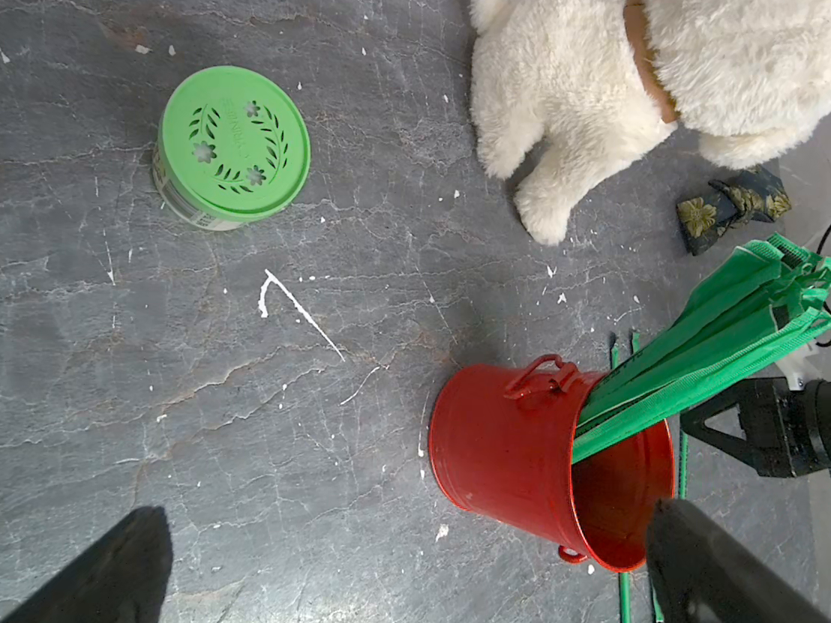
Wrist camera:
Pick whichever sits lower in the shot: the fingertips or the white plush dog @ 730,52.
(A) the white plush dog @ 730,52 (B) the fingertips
(B)
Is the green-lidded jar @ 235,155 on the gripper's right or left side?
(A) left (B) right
(A)
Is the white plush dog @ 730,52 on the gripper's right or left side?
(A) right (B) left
(A)
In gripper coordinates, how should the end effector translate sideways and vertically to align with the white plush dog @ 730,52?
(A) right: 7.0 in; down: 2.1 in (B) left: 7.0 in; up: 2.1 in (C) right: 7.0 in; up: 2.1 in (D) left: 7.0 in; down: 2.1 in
(C)
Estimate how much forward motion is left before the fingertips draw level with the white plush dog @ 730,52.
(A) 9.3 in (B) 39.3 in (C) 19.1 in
(A)
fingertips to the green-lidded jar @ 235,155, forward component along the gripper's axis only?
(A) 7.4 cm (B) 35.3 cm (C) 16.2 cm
(C)
